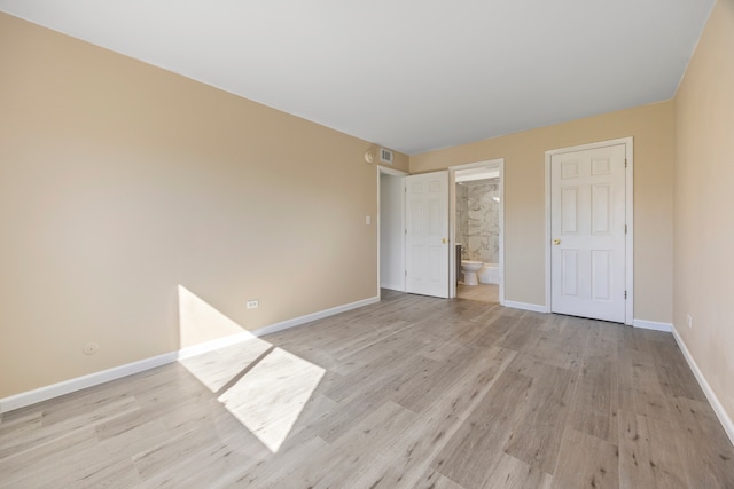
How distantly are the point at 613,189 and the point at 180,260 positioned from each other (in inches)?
184

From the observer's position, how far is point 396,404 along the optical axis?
73.3 inches

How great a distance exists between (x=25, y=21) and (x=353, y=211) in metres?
3.22

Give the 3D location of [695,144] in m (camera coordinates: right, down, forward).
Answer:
(2.56, -0.78, 2.25)

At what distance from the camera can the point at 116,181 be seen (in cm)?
221

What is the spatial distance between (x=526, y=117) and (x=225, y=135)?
3.43m

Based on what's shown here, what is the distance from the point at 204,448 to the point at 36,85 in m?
2.56

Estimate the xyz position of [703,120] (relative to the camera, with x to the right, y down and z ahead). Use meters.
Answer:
(2.39, -0.88, 2.05)

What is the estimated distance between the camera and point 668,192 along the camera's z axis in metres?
3.09

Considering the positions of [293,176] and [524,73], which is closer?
[524,73]

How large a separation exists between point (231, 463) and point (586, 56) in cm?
363

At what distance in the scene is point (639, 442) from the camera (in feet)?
4.91

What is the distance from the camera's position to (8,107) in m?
1.83

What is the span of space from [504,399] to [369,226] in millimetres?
2984

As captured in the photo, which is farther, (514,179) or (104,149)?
(514,179)

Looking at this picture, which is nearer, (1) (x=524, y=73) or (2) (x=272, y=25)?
(2) (x=272, y=25)

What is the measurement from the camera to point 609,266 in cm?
342

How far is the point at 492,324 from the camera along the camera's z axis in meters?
3.41

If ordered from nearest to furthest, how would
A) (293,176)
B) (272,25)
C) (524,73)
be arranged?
(272,25) → (524,73) → (293,176)

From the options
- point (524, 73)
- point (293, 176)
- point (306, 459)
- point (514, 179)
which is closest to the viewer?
point (306, 459)

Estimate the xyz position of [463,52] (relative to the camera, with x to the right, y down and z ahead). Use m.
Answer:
(0.75, -1.49, 2.23)

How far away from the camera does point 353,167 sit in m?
4.17

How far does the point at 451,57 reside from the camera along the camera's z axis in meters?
2.30
